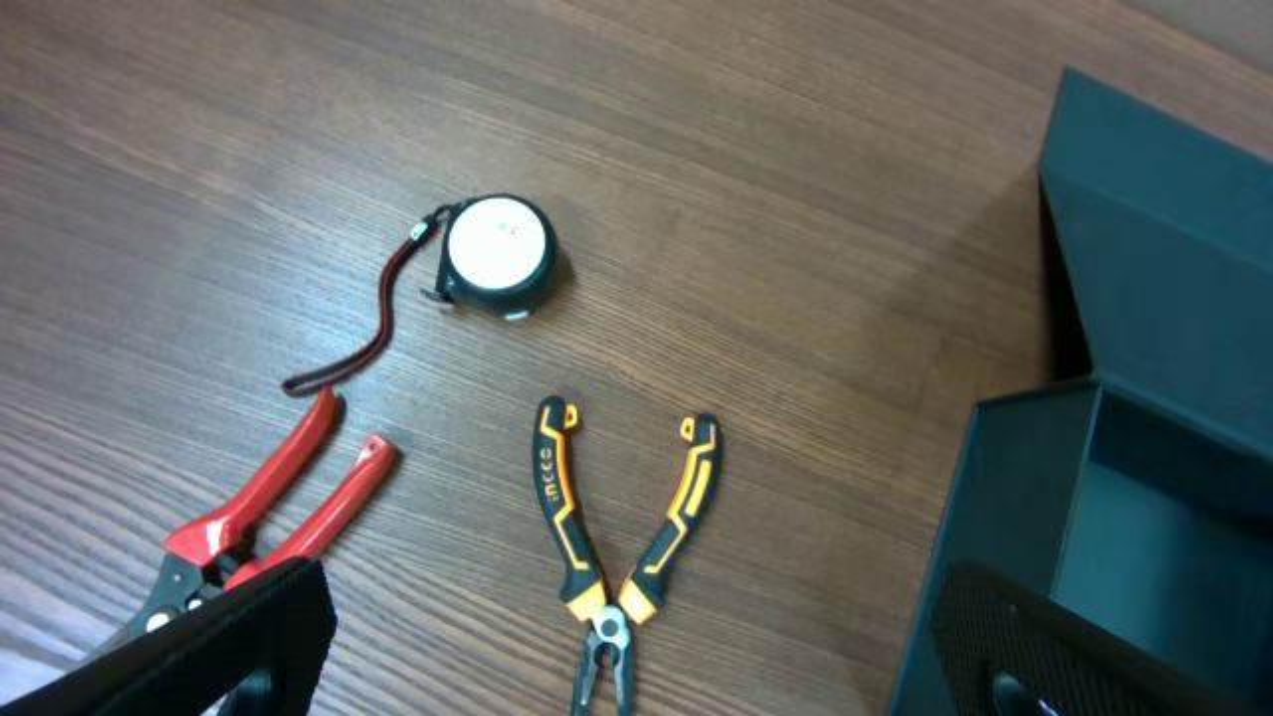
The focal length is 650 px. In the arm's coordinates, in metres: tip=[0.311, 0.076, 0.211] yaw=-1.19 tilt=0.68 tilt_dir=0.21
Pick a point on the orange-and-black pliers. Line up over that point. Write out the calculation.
Orange-and-black pliers: at (585, 595)
Going straight down, the gripper lands at: (574, 530)
Offset right in the picture: about 0.006 m
Offset up in the picture: about -0.029 m
Picture right, in the arm's axes = (cos(yaw), sin(yaw)) = (cos(-1.19), sin(-1.19)) = (0.372, -0.928)
Picture up, in the arm's axes = (-sin(yaw), cos(yaw)) = (0.928, 0.372)
Move = offset right * picture right + offset up * picture up = 0.006 * (0.372, -0.928) + (-0.029) * (0.928, 0.372) = (-0.025, -0.016) m
Target = tip + move = (0.311, 0.076) + (-0.025, -0.016) = (0.286, 0.060) m
Distance to move = sqrt((-0.025)^2 + (-0.016)^2) = 0.030 m
Lined up before moving (within 0.02 m)? 0.030 >= 0.02, so no
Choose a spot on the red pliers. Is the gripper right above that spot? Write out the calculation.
Red pliers: at (209, 563)
Going straight down, the gripper lands at: (574, 530)
Offset right in the picture: about -0.157 m
Offset up in the picture: about -0.015 m
Picture right, in the arm's axes = (cos(yaw), sin(yaw)) = (cos(-1.19), sin(-1.19)) = (0.372, -0.928)
Picture up, in the arm's axes = (-sin(yaw), cos(yaw)) = (0.928, 0.372)
Move = offset right * picture right + offset up * picture up = -0.157 * (0.372, -0.928) + (-0.015) * (0.928, 0.372) = (-0.072, 0.140) m
Target = tip + move = (0.311, 0.076) + (-0.072, 0.140) = (0.239, 0.216) m
Distance to move = sqrt((-0.072)^2 + 0.140^2) = 0.157 m
Lined up (within 0.02 m)? 0.157 >= 0.02, so no
